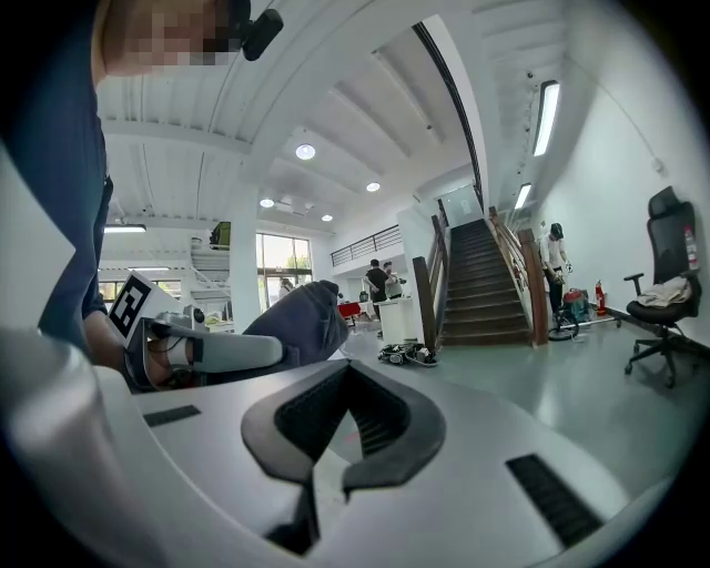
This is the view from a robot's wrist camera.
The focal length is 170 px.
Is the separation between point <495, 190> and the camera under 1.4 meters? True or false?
false
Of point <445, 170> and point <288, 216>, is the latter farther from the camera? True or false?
true
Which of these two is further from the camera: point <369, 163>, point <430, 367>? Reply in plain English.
Point <369, 163>, by depth.
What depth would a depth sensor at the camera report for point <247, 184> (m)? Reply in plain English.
1.61 meters from the camera.
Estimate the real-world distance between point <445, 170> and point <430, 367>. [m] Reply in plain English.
Around 6.66 meters.
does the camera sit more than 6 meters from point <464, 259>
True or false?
false
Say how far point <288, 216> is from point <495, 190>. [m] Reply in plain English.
They're about 7.52 meters apart.
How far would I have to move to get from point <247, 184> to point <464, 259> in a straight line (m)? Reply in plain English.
Roughly 4.19 meters.
